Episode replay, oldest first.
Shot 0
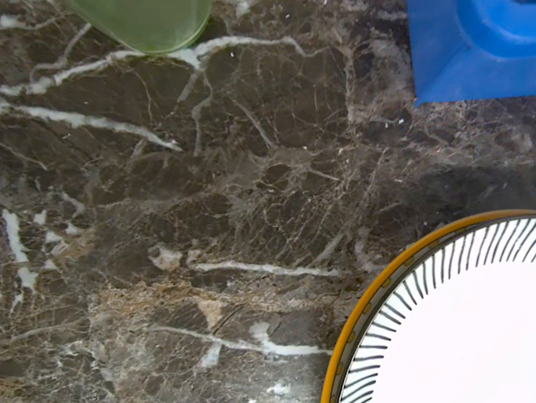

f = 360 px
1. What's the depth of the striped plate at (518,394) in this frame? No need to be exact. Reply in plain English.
In camera coordinates, the striped plate at (518,394) has a depth of 18 centimetres.
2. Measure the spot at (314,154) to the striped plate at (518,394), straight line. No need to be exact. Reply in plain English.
The distance separating the spot at (314,154) and the striped plate at (518,394) is roughly 18 centimetres.
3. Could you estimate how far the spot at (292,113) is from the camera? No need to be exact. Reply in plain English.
By my estimate, the spot at (292,113) is 21 centimetres from the camera.
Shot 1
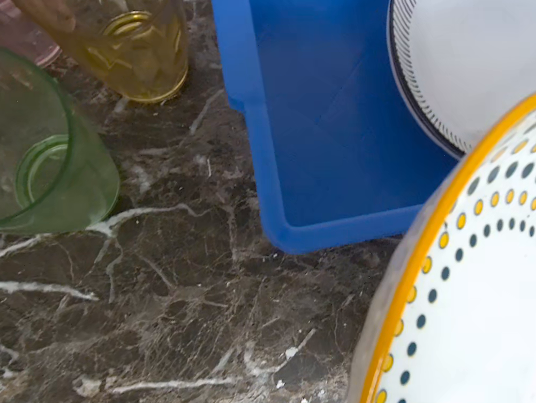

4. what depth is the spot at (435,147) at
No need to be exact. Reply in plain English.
The distance between the lens and the spot at (435,147) is 29 centimetres.
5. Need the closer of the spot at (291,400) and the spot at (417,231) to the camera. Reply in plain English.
For the spot at (291,400) versus the spot at (417,231), closer to the camera is the spot at (417,231).
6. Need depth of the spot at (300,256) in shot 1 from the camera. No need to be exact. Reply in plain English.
The image puts the spot at (300,256) in shot 1 at a depth of 28 centimetres.
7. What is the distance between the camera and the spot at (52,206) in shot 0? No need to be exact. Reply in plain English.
From where the picture was taken, the spot at (52,206) in shot 0 is about 22 centimetres away.
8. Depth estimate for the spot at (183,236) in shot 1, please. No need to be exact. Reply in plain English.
Seen from the camera, the spot at (183,236) in shot 1 lies at a depth of 29 centimetres.
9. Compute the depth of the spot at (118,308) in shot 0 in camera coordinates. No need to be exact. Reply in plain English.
The spot at (118,308) in shot 0 has a depth from the camera of 21 centimetres.
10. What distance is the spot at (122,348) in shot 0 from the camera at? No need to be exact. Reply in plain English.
The distance between the lens and the spot at (122,348) in shot 0 is 21 centimetres.
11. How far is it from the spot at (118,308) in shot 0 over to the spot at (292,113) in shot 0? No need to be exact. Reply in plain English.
The vector from the spot at (118,308) in shot 0 to the spot at (292,113) in shot 0 has a length of 14 centimetres.
